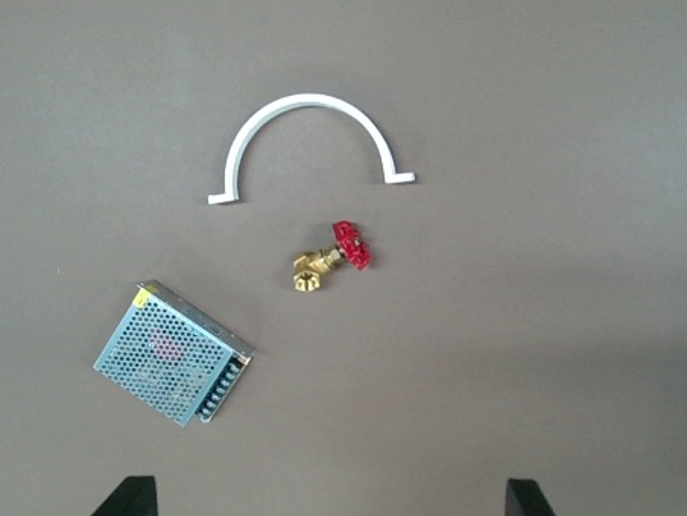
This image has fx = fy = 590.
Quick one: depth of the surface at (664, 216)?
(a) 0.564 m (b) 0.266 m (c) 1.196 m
(a)
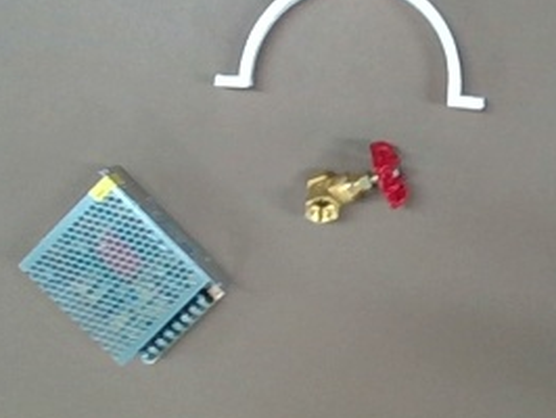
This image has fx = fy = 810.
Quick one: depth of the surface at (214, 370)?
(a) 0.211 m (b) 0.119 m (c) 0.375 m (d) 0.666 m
(d)
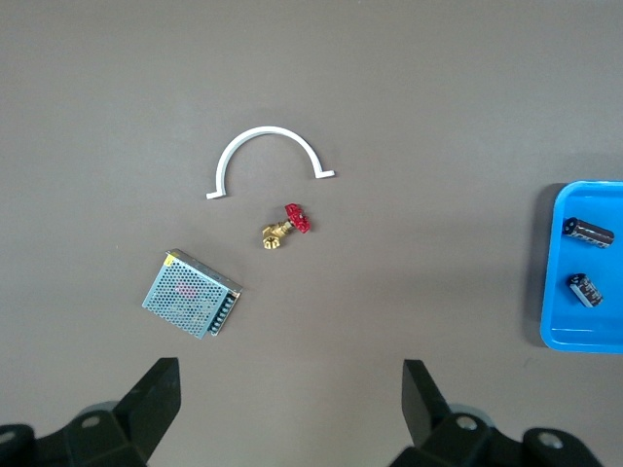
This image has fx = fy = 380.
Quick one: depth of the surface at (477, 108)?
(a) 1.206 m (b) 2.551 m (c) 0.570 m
(c)
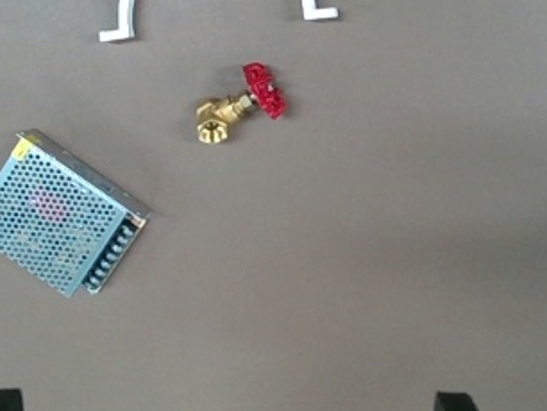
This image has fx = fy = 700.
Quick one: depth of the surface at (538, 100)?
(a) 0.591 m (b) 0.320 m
(a)
